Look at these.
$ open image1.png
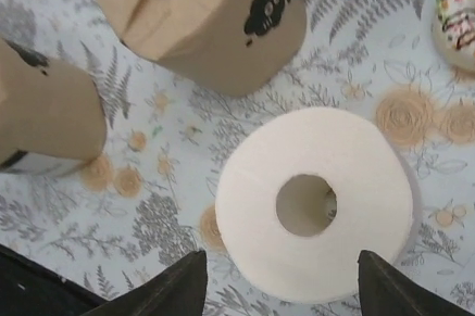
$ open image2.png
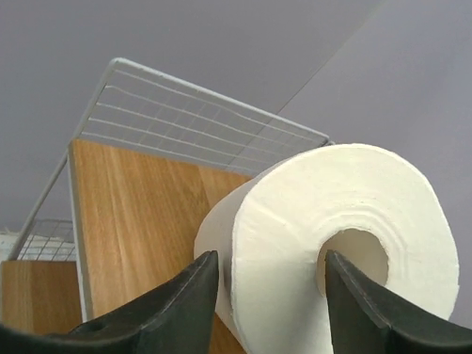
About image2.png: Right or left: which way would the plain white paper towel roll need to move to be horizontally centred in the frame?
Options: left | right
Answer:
left
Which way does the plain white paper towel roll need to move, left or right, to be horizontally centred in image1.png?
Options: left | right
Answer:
left
